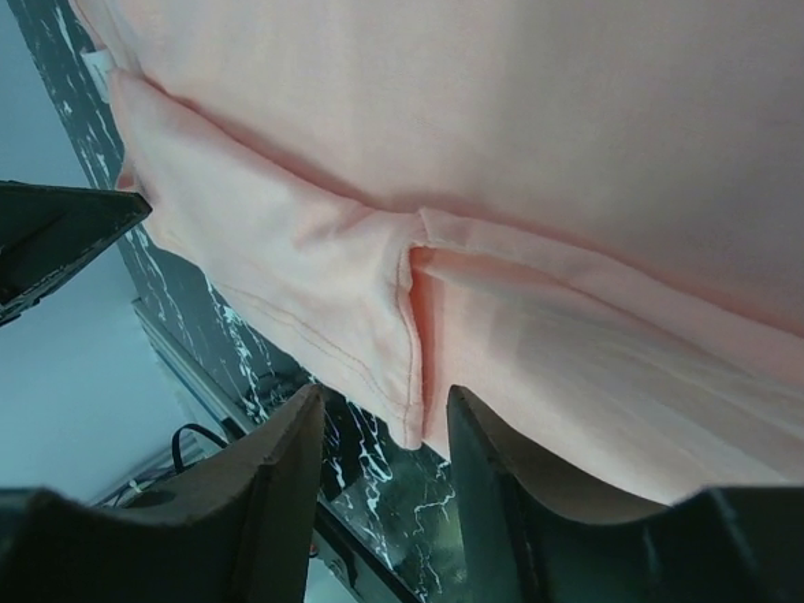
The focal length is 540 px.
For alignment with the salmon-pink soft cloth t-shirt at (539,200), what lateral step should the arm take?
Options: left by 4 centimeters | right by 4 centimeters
right by 4 centimeters
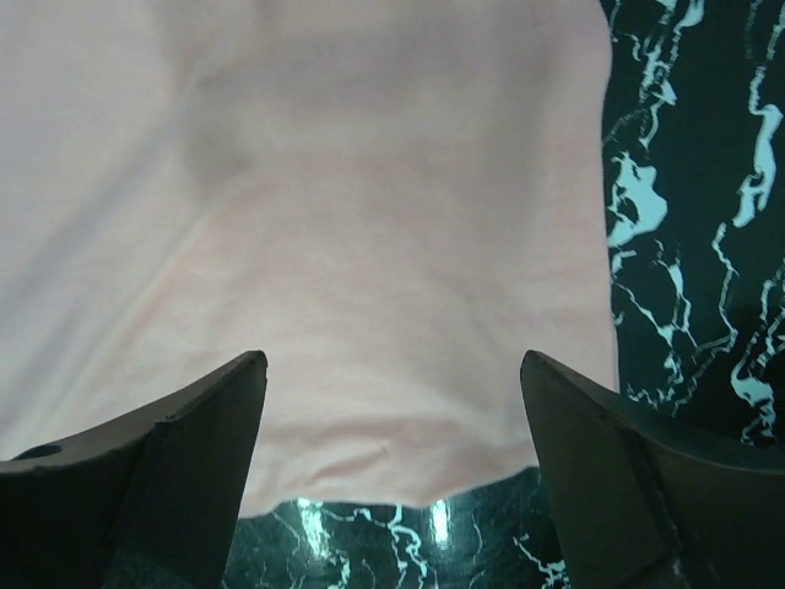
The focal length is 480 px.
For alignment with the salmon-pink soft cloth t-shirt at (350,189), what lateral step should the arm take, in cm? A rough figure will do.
Left by 2 centimeters.
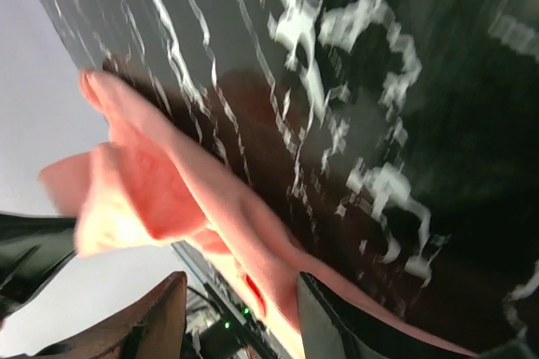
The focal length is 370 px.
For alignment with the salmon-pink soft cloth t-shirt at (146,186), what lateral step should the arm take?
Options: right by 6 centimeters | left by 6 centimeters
left by 6 centimeters
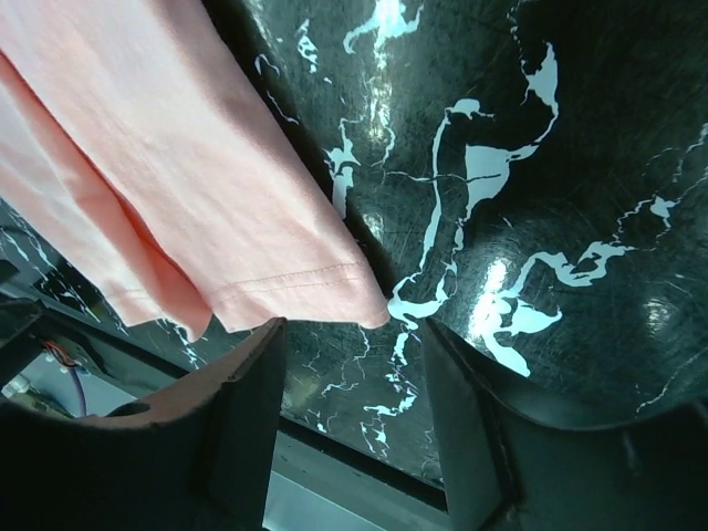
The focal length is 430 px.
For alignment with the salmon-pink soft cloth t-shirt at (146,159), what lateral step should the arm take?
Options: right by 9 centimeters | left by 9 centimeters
left by 9 centimeters
